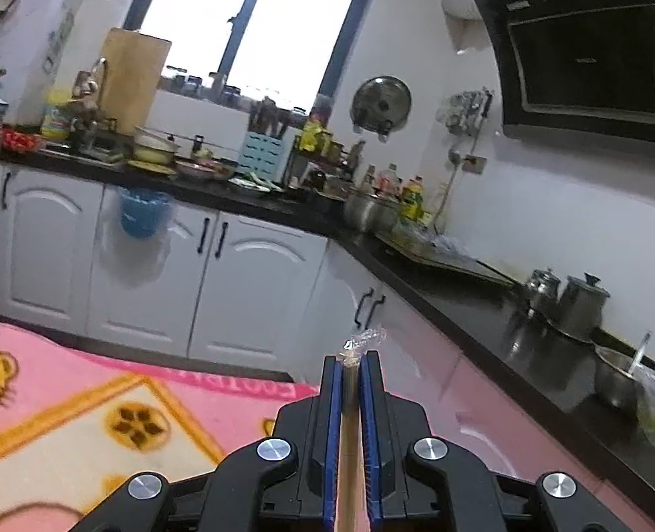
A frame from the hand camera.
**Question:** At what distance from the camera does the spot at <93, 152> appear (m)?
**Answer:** 1.34 metres

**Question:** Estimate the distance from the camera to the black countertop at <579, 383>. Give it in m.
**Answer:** 0.63 metres

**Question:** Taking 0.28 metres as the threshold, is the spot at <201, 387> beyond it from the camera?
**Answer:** yep

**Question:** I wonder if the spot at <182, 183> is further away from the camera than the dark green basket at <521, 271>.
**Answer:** dark green basket not found

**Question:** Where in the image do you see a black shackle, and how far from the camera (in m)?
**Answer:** no black shackle in this image

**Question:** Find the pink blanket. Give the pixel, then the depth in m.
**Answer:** <31, 450>, 0.35 metres

